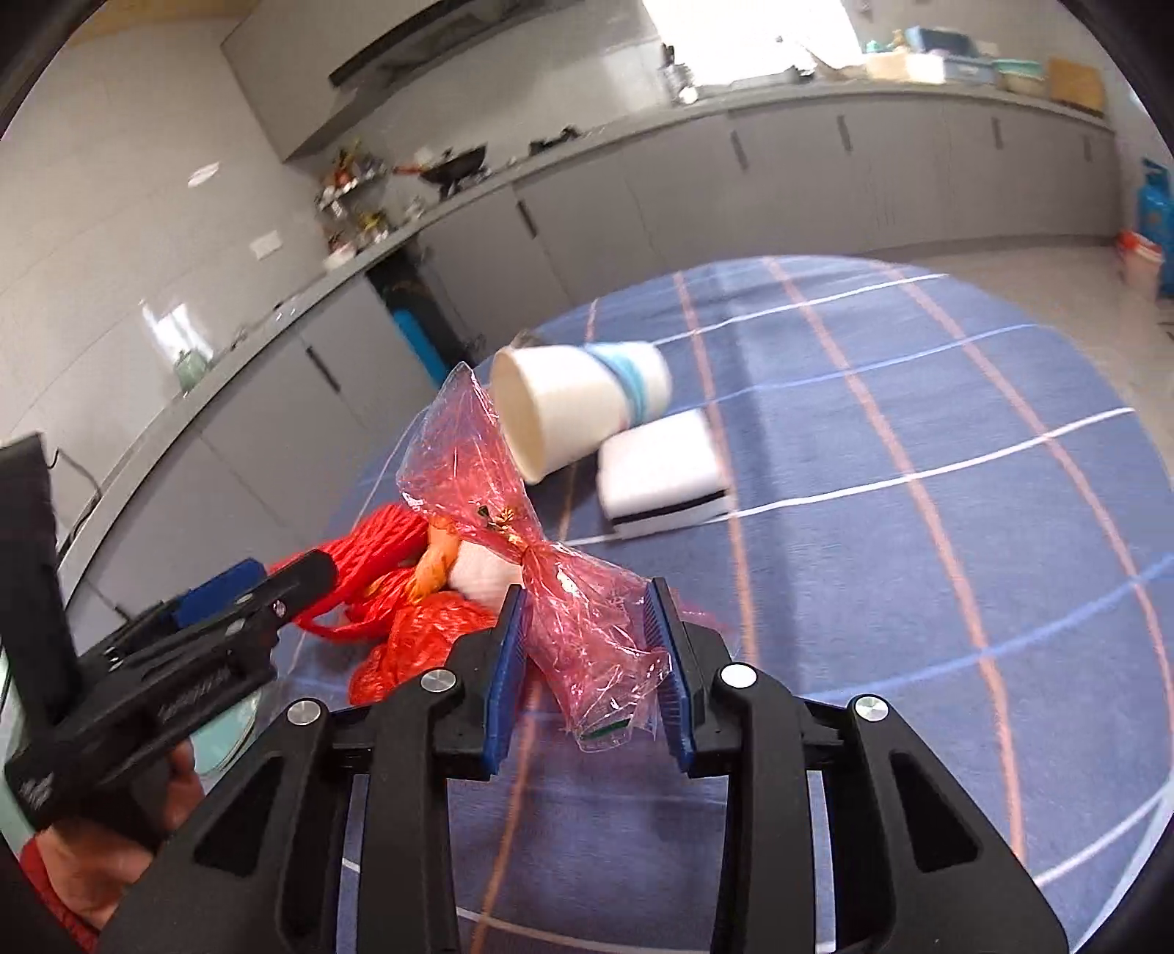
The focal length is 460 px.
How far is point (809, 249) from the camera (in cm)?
140.4
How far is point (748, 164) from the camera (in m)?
1.22
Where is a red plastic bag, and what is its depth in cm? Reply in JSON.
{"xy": [458, 475], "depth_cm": 13.6}
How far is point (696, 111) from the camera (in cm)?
110.4
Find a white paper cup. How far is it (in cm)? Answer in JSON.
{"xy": [560, 402], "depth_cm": 21.8}
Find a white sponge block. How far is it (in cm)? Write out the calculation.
Location: (662, 478)
Endpoints: (599, 496), (718, 458)
Size in the image = √((718 - 599)² + (496 - 458)²) = 125 px
Actual size ≈ 5.9 cm
Depth = focal length · actual size / size in the image = 460 · 5.9 / 125 = 21.7 cm
